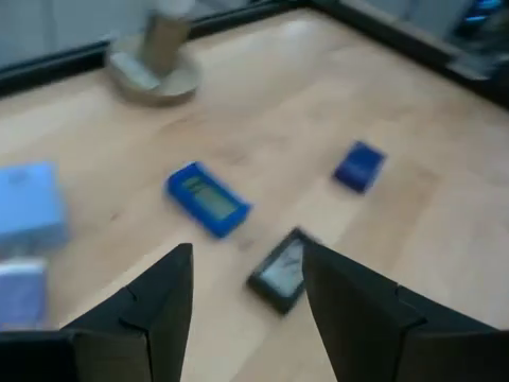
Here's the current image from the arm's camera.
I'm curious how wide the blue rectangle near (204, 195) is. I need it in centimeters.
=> About 3.7 cm, judging by the image.
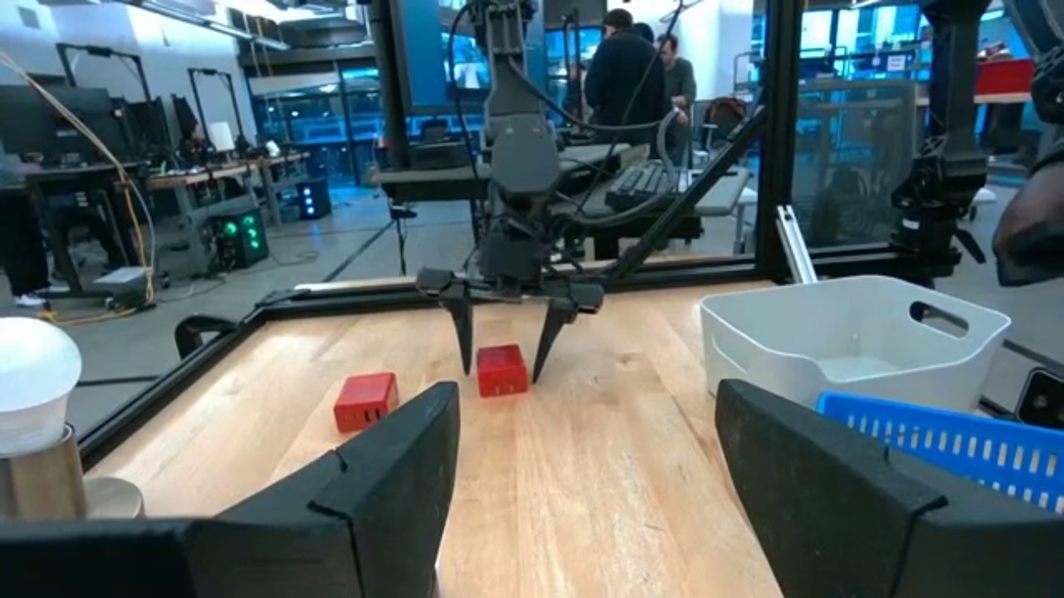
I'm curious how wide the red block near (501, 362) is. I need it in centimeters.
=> About 4.5 cm, judging by the image.
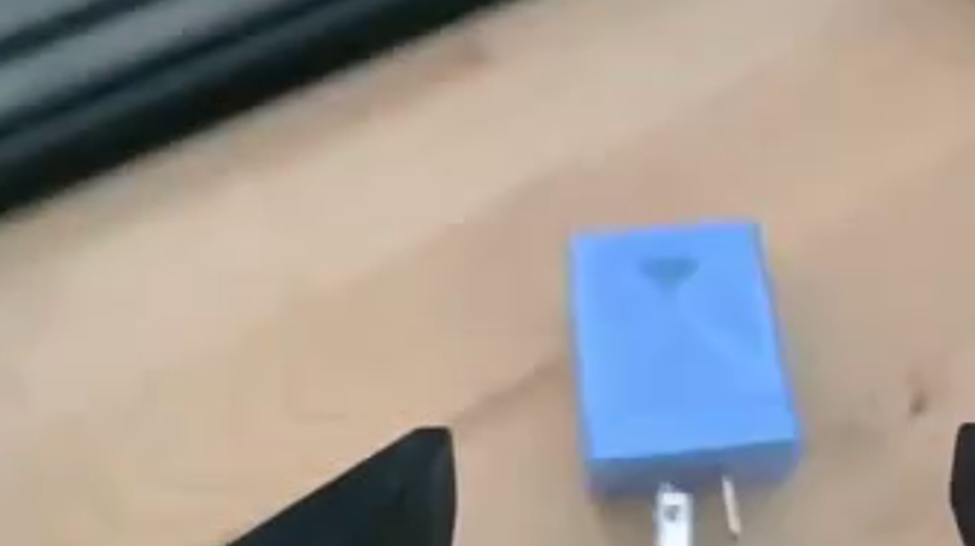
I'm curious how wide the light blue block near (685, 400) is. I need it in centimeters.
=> About 4.4 cm, judging by the image.
